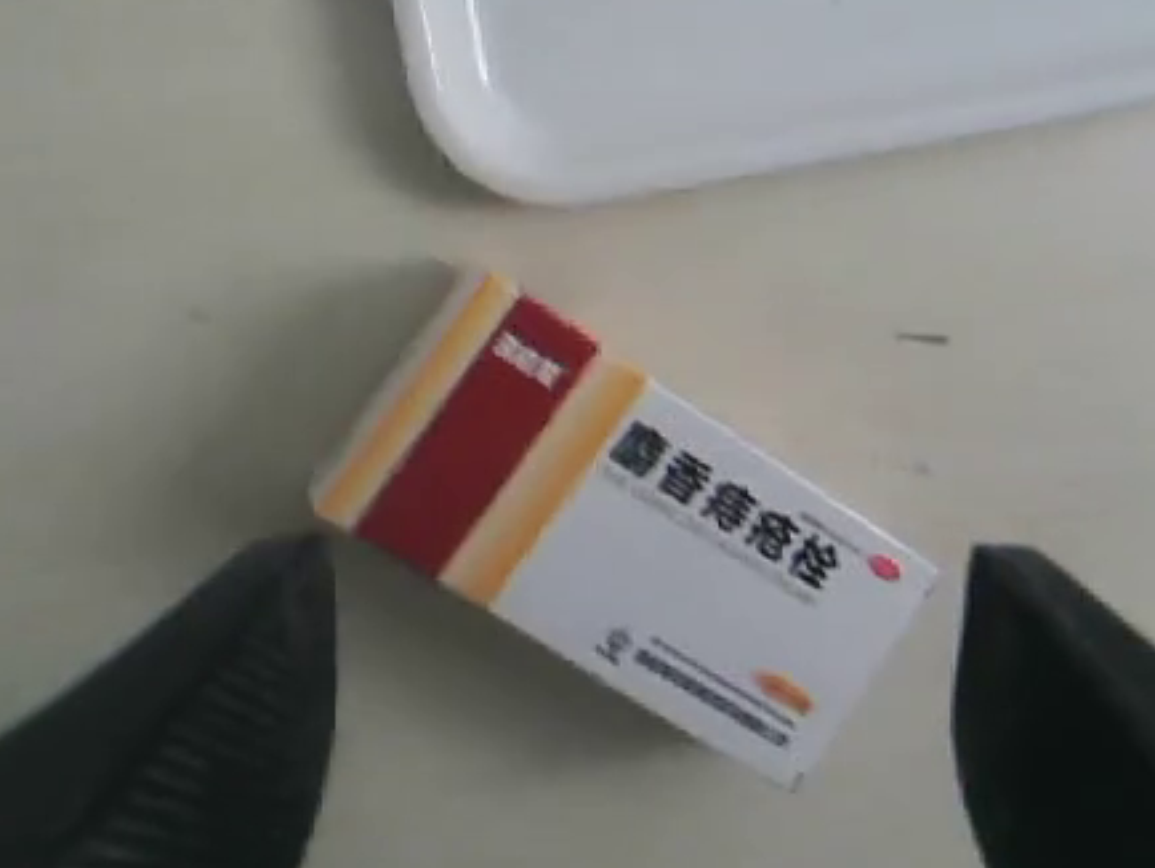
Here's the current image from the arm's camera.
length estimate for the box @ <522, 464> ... 12.1 cm
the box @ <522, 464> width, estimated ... 5.6 cm
